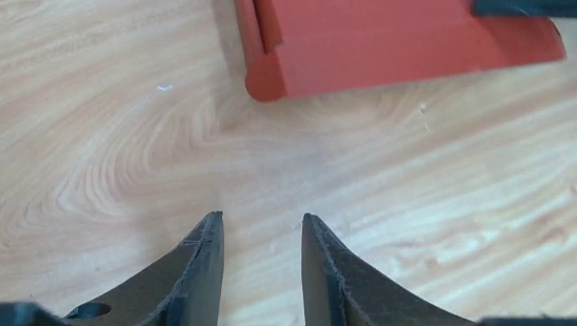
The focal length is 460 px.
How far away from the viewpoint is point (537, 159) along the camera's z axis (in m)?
0.246

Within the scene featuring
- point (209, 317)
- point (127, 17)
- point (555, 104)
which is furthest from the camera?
point (555, 104)

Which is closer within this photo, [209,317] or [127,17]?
[209,317]

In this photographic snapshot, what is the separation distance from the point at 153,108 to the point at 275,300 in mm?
102

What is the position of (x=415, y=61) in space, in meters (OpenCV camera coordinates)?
(0.051, -0.041, 0.188)

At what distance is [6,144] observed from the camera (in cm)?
18.5

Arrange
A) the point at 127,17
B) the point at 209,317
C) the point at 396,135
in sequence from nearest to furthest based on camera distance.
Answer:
1. the point at 209,317
2. the point at 127,17
3. the point at 396,135

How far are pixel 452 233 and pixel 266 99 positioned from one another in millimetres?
117

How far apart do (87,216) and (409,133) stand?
155 mm

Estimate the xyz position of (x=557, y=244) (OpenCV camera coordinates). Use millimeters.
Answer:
(139, 43, 241)

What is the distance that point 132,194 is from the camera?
0.194 metres

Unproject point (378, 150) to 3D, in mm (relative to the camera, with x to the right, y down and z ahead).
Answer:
(43, -6, 225)

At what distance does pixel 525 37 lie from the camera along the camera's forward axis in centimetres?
20.5

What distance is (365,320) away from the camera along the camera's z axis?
0.225 ft

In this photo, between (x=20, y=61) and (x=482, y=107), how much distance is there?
22.3 cm

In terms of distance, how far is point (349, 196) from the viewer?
21.8 cm

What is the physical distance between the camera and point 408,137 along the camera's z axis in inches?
9.03

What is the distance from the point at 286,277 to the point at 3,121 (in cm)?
14.0

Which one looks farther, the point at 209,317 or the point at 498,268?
the point at 498,268

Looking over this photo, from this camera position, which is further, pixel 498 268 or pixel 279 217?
pixel 498 268

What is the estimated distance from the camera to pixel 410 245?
22.2 centimetres

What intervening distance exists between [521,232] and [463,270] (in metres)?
0.039

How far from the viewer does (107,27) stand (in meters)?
0.202
